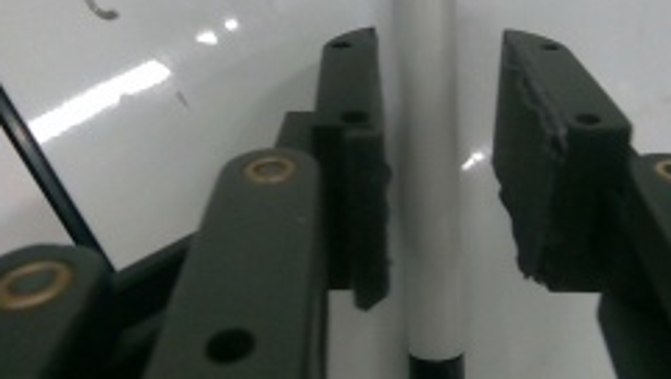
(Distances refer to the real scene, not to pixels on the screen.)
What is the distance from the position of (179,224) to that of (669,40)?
0.104m

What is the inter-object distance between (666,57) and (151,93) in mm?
102

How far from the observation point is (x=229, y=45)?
10.4cm

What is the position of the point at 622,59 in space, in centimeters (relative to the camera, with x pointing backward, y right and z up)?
(-11.7, 5.9, 2.6)

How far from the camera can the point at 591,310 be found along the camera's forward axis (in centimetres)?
12.0

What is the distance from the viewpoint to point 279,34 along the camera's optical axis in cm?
10.5

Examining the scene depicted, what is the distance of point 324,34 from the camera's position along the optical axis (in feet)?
0.349

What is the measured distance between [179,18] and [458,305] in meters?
0.068

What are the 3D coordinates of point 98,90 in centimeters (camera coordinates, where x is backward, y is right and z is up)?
(-10.1, -3.8, 1.6)

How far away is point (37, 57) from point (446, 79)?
0.214 feet

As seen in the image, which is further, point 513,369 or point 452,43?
point 513,369

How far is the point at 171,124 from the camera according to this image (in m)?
0.103

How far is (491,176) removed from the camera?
4.47 inches

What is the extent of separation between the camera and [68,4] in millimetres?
99

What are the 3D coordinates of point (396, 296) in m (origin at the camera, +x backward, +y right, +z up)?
(-0.110, 0.011, -0.019)

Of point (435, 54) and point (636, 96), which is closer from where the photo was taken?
point (435, 54)

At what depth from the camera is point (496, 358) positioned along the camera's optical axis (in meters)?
0.118

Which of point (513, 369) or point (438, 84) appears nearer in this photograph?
point (438, 84)

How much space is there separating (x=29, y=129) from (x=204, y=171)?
2.7 cm

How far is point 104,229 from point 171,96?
0.079ft

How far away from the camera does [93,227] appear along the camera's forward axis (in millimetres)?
103
